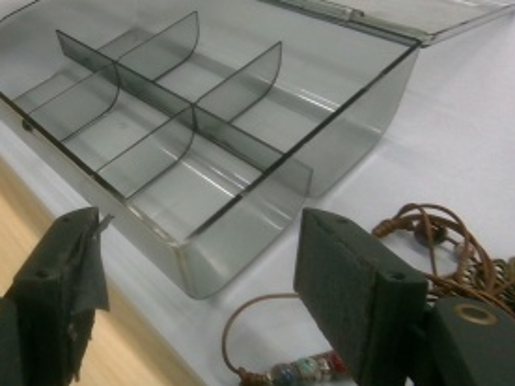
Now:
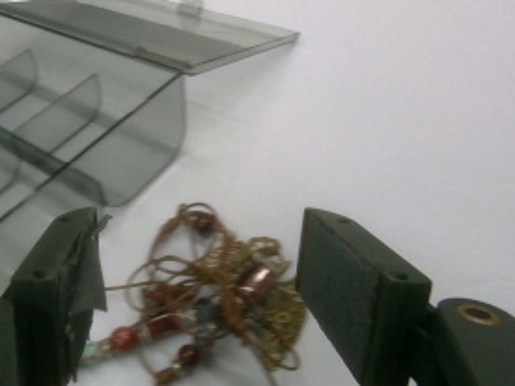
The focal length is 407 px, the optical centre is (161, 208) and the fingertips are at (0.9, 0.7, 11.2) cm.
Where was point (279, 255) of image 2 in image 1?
out of view
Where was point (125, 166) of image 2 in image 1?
[327, 152]
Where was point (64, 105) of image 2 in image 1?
[240, 76]
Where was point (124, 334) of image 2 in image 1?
[336, 355]
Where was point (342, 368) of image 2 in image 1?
out of view
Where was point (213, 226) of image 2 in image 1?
[447, 236]
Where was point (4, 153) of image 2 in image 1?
[175, 124]
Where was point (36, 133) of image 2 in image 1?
[212, 105]
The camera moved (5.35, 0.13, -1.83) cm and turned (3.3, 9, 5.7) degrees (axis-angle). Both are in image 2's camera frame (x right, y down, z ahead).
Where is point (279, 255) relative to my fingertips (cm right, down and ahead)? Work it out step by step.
Same point in image 1: out of view, so can't triangulate
Depth ≈ 15.1 cm
Right of the camera = (x - centre x) · depth / focal length = (279 - 161) · 15.1 / 407 = 4.4 cm
Down from the camera = (y - centre y) · depth / focal length = (255 - 208) · 15.1 / 407 = 1.7 cm
From the fingertips = (right, down, depth) - fingertips = (4.4, 1.7, 15.1) - (0.9, 0.7, 11.2) = (3.5, 1.0, 3.9) cm
Would closing now pinch that exact spot? no
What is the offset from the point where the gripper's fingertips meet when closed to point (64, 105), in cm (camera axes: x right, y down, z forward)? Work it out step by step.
Same point in image 1: (240, 76)
Lens distortion: small
Corrected for the turn = (240, 76) rotated by (-3.3, -9, -5.7) degrees = (163, 99)
Shift in x = 163 - 64 = 99 px
Pixels from centre = 163 - 161 = 2 px
Depth = (focal length · move right - pixels from centre · move ahead) / shift = (407 · 5.35 - 2 · (-1.83)) / 99 = (2177.45 - (-3.66)) / 99 = 2181.11 / 99 = 22.0 cm
Right of the camera = (x - centre x) · depth / focal length = (64 - 161) · 22.0 / 407 = -5.2 cm
Down from the camera = (y - centre y) · depth / focal length = (105 - 208) · 22.0 / 407 = -5.6 cm
From the fingertips = (right, down, depth) - fingertips = (-5.2, -5.6, 22.0) - (0.9, 0.7, 11.2) = (-6.1, -6.3, 10.8) cm
Would closing now pinch that exact spot? no
